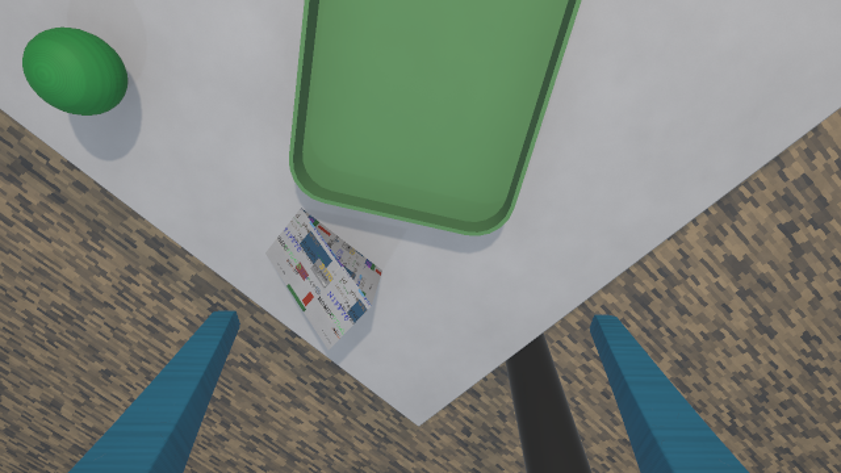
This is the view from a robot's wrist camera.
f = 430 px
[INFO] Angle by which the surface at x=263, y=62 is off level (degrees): 0 deg
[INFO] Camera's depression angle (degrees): 67 deg
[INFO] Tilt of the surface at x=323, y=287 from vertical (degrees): 56 deg
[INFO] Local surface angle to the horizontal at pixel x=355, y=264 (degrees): 90 deg
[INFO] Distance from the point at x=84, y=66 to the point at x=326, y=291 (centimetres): 21.8 cm
